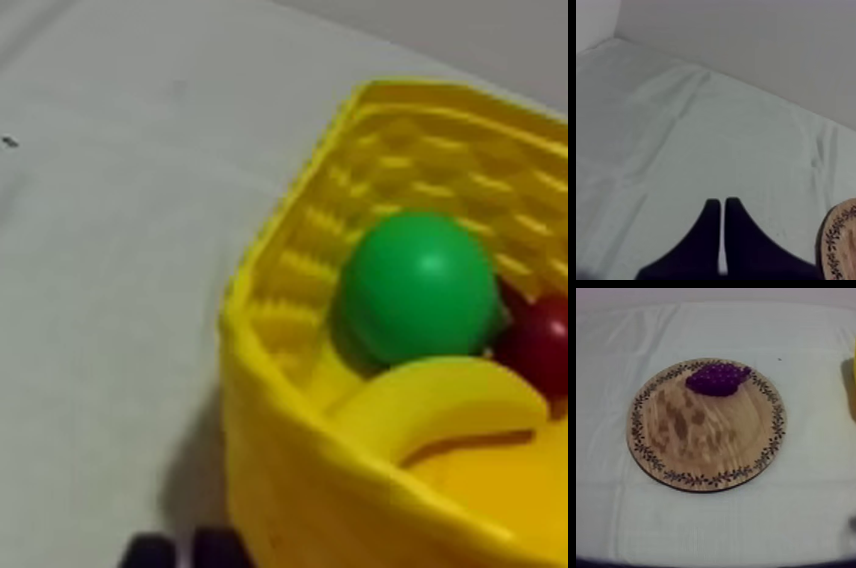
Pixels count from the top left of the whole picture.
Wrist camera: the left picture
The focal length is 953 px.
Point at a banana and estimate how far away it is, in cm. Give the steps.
Position in the image: (437, 408)
Endpoints: (427, 358), (447, 441)
Size in pixels = sqrt((447 - 427)**2 + (441 - 358)**2) = 85 px
Actual size ~ 3.3 cm
Depth = focal length * actual size / size in pixels = 953 * 3.3 / 85 = 37.0 cm
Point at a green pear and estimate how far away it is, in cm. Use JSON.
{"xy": [420, 289], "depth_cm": 35.2}
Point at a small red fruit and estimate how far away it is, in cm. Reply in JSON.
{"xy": [552, 345], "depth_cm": 37.1}
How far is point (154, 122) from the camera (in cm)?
48.1
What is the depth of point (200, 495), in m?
0.327
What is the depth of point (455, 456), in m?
0.363
